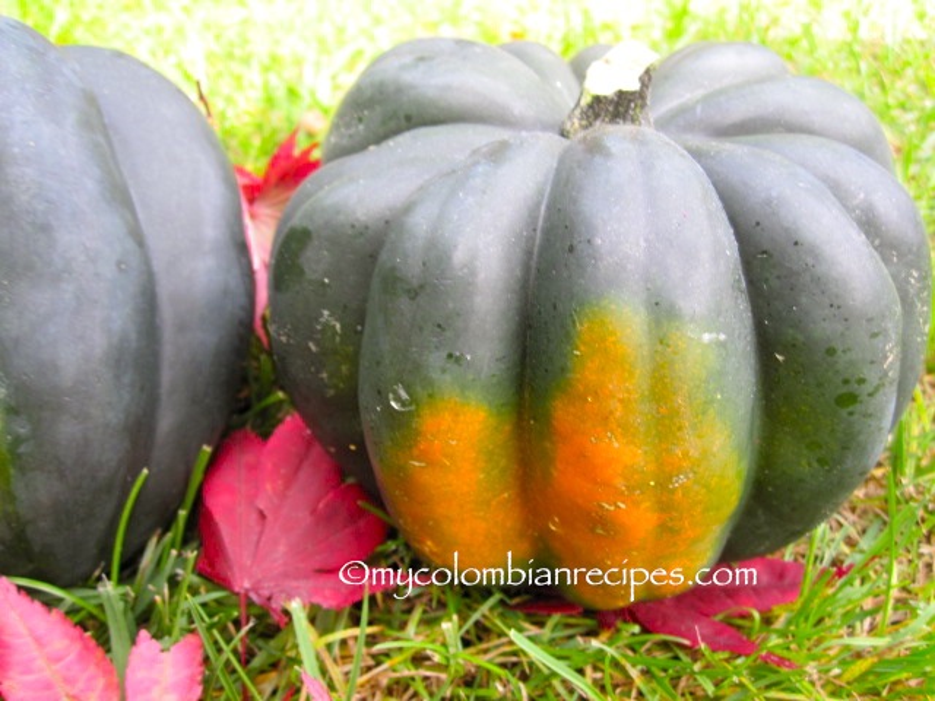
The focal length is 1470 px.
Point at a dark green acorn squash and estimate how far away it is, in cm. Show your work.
Pixel: (604, 303)
Opposite edges: (271, 285), (925, 320)
Size in pixels = √((925 - 271)² + (320 - 285)²) = 655 px
Physical size ≈ 12.9 cm
Depth = focal length · physical size / size in pixels = 1470 · 12.9 / 655 = 29.0 cm
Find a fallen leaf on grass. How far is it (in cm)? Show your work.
Pixel: (703, 608)
Opposite edges: (516, 608), (796, 596)
Size in pixels = √((796 - 516)² + (608 - 596)²) = 280 px
Physical size ≈ 6.3 cm
Depth = focal length · physical size / size in pixels = 1470 · 6.3 / 280 = 33.1 cm
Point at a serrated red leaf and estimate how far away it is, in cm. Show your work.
Pixel: (271, 211)
Opposite edges: (254, 330), (292, 132)
Size in pixels = √((292 - 254)² + (330 - 132)²) = 202 px
Physical size ≈ 5.6 cm
Depth = focal length · physical size / size in pixels = 1470 · 5.6 / 202 = 40.8 cm
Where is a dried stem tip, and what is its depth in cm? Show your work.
Pixel: (614, 89)
Opposite edges: (570, 138), (650, 48)
Size in pixels = √((650 - 570)² + (138 - 48)²) = 120 px
Physical size ≈ 2.5 cm
Depth = focal length · physical size / size in pixels = 1470 · 2.5 / 120 = 30.6 cm
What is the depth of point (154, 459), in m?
0.32
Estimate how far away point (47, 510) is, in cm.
30.1
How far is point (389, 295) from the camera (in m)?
0.29
